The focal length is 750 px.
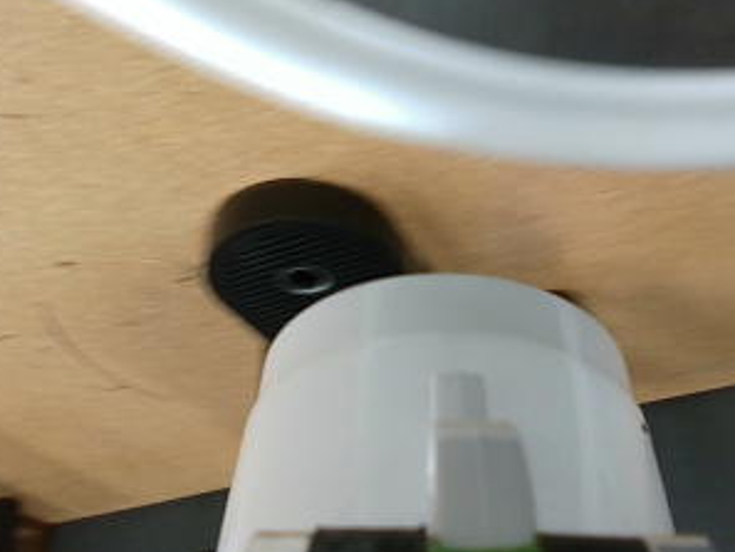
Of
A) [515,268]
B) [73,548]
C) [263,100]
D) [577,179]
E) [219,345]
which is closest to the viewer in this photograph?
[263,100]

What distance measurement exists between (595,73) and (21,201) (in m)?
0.38

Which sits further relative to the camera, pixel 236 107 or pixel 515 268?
pixel 515 268

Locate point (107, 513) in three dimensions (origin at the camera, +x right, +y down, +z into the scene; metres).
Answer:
(-0.294, 0.269, 0.876)

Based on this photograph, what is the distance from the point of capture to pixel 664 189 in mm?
429

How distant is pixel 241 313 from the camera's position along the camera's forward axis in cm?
47.7

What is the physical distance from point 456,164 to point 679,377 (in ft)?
1.07

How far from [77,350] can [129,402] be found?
0.09 m

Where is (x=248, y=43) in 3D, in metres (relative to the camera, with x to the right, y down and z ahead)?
(-0.019, -0.037, 0.122)

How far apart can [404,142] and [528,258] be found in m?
0.13

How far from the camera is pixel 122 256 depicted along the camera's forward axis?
47.8 centimetres

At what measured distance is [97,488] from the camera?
31.95 inches

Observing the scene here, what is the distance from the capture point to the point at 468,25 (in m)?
0.13

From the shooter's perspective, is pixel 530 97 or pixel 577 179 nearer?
pixel 530 97

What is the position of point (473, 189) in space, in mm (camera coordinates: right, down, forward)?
(61, -49, 428)

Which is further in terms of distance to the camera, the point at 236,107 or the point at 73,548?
the point at 73,548

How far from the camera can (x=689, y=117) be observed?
135 mm

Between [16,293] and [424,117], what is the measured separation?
45.2 centimetres

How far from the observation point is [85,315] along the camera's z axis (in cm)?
53.4

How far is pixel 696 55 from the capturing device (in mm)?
133

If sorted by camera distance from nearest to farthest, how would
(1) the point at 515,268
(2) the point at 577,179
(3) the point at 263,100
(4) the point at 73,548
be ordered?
(3) the point at 263,100
(2) the point at 577,179
(1) the point at 515,268
(4) the point at 73,548

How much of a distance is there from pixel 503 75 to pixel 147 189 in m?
0.33

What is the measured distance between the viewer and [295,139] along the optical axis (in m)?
0.40
